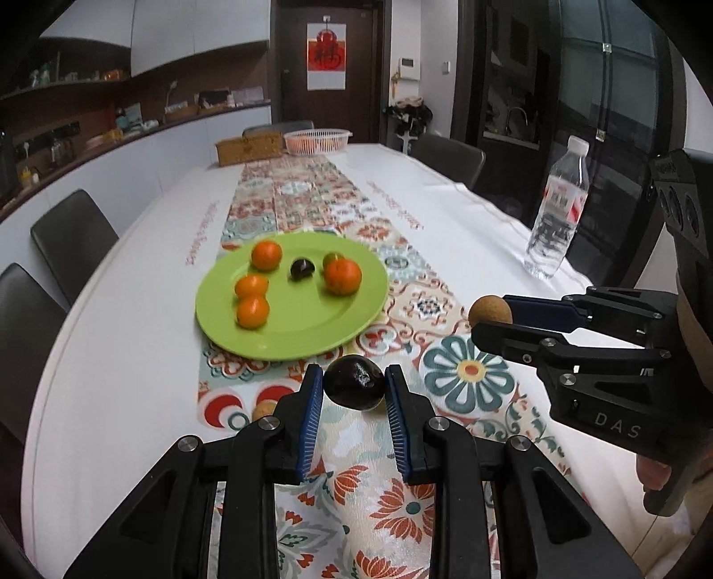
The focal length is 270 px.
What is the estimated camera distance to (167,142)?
1.333 metres

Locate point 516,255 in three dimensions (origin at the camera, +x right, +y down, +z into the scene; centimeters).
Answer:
(27.6, -7.9, 40.0)

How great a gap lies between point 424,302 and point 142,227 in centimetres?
63.1

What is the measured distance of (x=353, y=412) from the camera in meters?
0.207

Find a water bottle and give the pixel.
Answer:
[559,209]

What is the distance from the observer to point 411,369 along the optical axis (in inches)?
9.41

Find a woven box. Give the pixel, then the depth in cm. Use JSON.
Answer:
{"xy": [250, 149], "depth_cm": 84.8}

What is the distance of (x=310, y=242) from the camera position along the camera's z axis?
36.8cm

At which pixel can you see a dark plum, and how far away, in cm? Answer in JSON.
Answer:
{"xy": [354, 388], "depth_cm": 11.1}

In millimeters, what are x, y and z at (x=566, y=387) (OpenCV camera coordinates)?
(78, 31, 75)

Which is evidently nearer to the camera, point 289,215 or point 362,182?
point 289,215

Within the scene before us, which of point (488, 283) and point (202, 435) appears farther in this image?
point (488, 283)

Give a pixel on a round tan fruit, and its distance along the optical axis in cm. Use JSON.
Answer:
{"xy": [489, 311], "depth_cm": 14.5}

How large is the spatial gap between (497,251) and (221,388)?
1.423ft

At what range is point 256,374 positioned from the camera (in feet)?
0.757

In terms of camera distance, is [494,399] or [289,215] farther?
[289,215]

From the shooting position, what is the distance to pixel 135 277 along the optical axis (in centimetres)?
34.3

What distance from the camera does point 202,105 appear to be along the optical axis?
1.422m

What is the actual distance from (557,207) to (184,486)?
0.434 m

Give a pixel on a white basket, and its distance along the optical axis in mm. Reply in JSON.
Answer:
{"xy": [317, 140], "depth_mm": 855}

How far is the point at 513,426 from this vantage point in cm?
18.9

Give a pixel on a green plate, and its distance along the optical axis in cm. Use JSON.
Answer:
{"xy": [312, 330], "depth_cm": 25.9}

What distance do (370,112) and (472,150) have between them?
1902 millimetres
